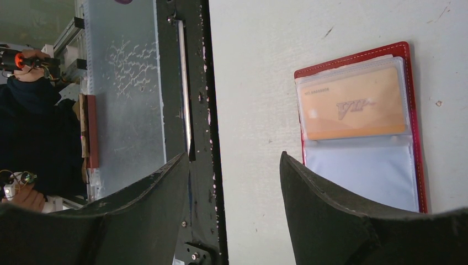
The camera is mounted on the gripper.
(1) Gust hitting the wallet on its outward-facing side: would it move right or left in the photo?
Solution: left
(2) Would cropping away the right half of the photo leave the wallet in it?
Solution: no
